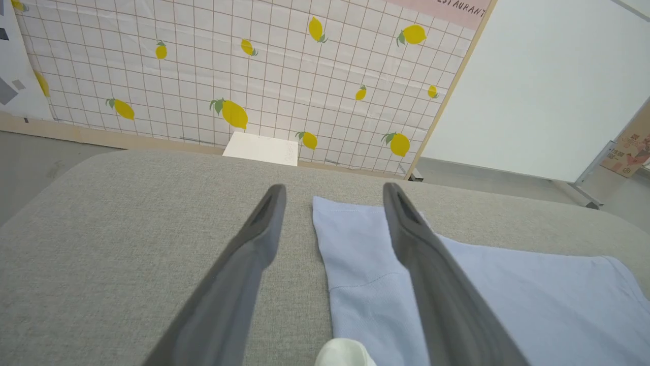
Depth to the point at (320, 316), please. Give it in inches.
The camera is 7.4 inches from the point at (320, 316).
depth from camera for the point at (229, 47)
Give it in inches.
It's 25.3 inches away.
How far from the camera would you say the point at (331, 201) is (inches)?
The camera is 11.9 inches from the point at (331, 201).
Work out how far the point at (405, 31) is from the camera's viewpoint. Give it in inches.
25.7 inches from the camera.
